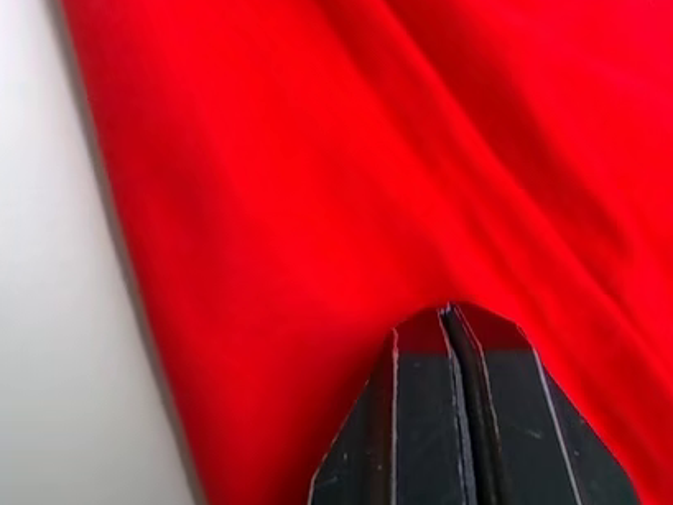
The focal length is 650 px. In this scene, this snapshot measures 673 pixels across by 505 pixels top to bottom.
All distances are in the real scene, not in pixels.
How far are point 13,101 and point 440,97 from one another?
0.229 feet

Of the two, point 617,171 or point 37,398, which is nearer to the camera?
point 37,398

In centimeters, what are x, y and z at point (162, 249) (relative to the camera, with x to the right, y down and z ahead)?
(-2.4, 0.0, 9.4)

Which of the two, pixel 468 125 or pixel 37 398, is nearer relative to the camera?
pixel 37 398

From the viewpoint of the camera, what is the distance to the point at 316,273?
0.096m

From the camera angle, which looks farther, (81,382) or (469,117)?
(469,117)

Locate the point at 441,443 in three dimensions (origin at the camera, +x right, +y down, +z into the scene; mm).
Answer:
(10, 18, 61)

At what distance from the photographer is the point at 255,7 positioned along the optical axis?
0.122 meters

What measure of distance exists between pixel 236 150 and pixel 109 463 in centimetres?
4.8

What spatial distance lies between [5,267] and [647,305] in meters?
0.097

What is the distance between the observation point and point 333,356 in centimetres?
9.0

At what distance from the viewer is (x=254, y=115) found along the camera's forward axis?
107 millimetres

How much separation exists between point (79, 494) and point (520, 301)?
0.066 metres

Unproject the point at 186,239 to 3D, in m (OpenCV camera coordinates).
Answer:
(-0.021, -0.002, 0.095)

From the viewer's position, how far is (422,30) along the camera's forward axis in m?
0.122

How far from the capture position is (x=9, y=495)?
0.082 m

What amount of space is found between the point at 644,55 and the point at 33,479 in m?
0.137

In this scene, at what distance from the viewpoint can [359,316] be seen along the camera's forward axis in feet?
0.307

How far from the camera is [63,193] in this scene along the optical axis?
102 mm

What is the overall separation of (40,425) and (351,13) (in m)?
0.086

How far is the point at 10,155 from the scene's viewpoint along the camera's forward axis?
104 millimetres
